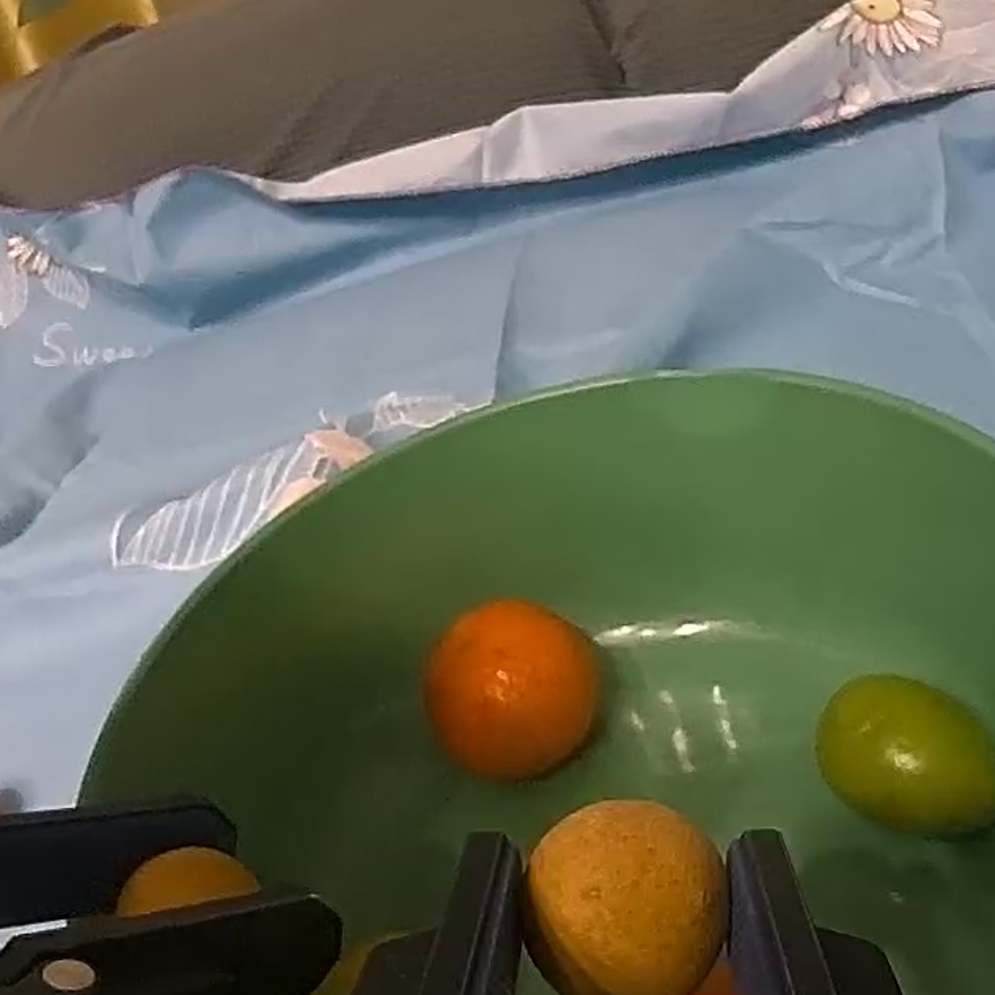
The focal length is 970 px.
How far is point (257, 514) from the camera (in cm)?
33.2
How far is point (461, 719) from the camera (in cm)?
23.4
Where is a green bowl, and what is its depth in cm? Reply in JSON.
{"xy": [755, 543], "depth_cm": 24.4}
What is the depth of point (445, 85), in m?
0.526
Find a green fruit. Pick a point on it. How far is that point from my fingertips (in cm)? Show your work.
Where the fingertips would meet: at (632, 877), depth ≈ 12.9 cm
Green fruit: at (904, 749), depth ≈ 20.1 cm
Ahead = object depth - fingertip depth = 20.1 - 12.9 = 7.2 cm
Right of the fingertips ≈ 5.9 cm
Down from the fingertips ≈ -0.7 cm
Distance = √(ahead² + right² + down²) = √(7.2² + 5.9² + (-0.7)²) = 9.3 cm
